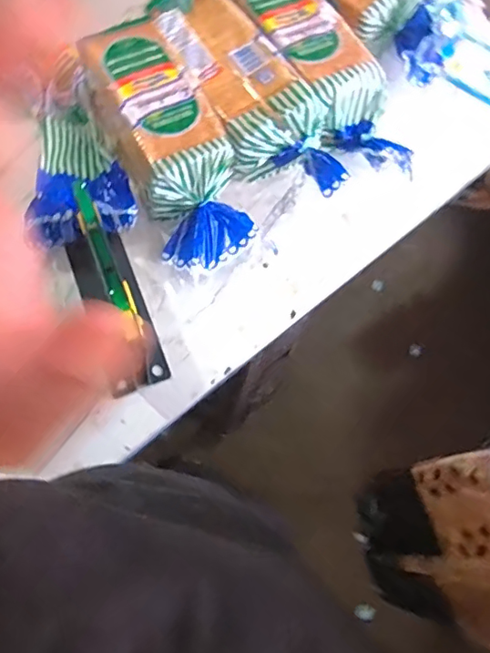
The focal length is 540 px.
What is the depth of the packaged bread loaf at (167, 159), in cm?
70.6
